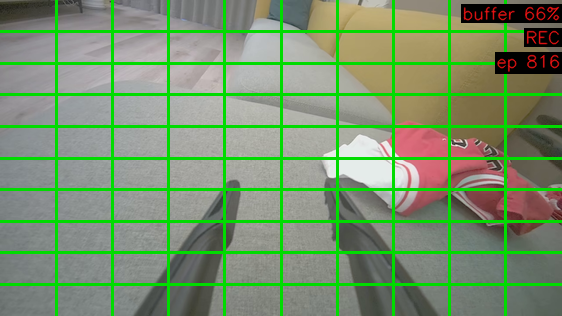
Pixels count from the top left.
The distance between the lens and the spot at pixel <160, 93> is 37.2 cm.
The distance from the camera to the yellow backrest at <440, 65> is 63.5 cm.
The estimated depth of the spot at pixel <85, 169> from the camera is 20.4 cm.
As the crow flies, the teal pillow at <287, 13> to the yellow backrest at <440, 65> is 218.1 cm.
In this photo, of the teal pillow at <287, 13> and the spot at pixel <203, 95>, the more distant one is the teal pillow at <287, 13>.
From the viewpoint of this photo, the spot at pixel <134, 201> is 19.1 cm away.
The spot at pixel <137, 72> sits 128.4 cm from the camera.
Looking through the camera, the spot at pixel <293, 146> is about 31.4 cm away.
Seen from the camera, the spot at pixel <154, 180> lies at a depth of 21.2 cm.
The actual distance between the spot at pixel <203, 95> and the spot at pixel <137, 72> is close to 123.5 cm.
